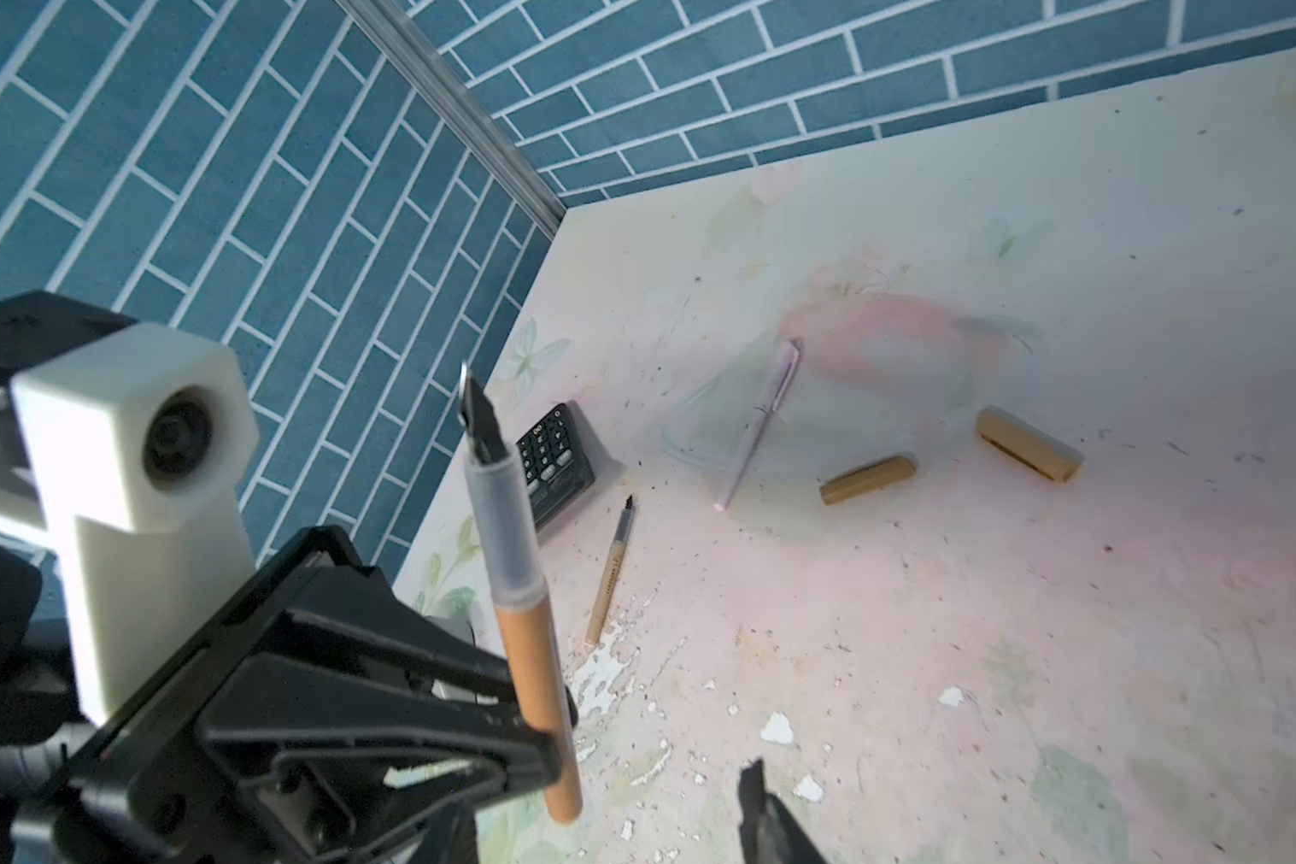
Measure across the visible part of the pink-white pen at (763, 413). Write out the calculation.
Actual span ≈ 13.8 cm
Edges: (723, 510), (794, 342)
Span in the image = √((794 - 723)² + (510 - 342)²) = 182 px
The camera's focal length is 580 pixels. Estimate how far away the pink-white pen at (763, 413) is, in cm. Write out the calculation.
Distance from the camera = focal length · actual span / span in the image = 580 · 13.8 / 182 = 44.0 cm
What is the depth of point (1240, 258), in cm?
31.5
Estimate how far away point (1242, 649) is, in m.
0.260
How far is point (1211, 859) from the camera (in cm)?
24.2
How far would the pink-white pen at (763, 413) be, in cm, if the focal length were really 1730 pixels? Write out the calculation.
Distance from the camera = focal length · actual span / span in the image = 1730 · 13.8 / 182 = 131.2 cm
